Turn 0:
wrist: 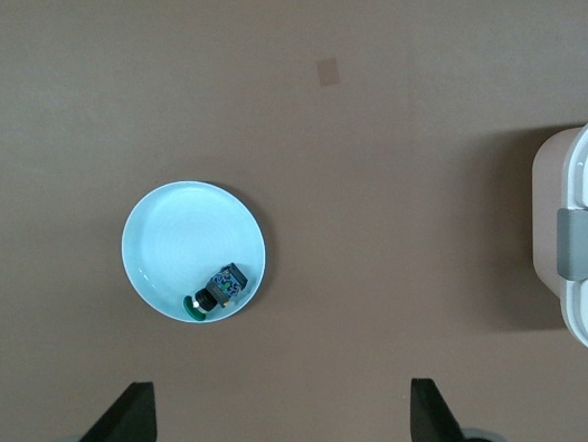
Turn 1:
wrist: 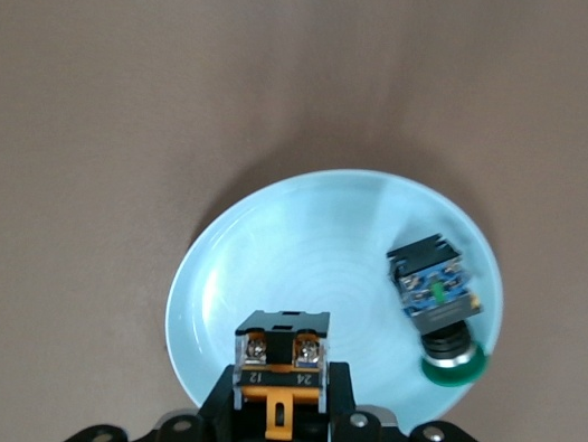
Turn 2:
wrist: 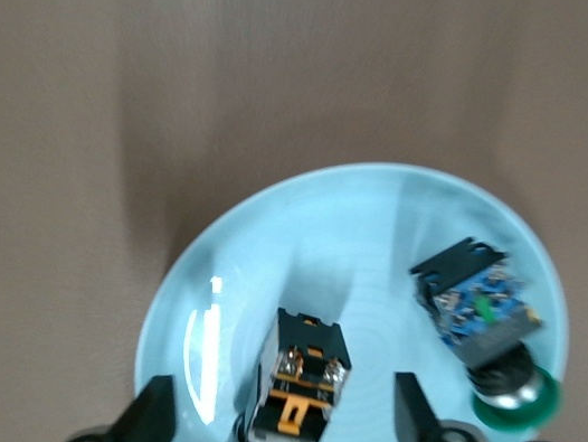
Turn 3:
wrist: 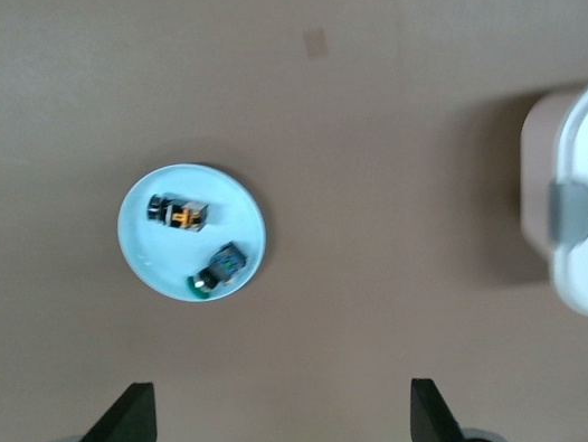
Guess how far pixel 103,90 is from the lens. About 530mm
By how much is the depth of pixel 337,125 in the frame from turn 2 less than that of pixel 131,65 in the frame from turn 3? 346mm
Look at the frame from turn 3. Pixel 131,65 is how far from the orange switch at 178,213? About 182mm
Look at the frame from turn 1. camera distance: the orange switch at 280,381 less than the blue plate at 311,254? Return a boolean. True
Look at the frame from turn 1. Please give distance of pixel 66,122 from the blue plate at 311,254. About 137mm
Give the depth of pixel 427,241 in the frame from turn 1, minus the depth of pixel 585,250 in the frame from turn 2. 35mm
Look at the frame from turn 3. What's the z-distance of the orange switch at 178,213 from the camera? About 536mm
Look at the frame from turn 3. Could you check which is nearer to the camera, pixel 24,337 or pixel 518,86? Pixel 518,86
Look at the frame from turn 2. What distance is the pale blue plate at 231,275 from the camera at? About 183mm
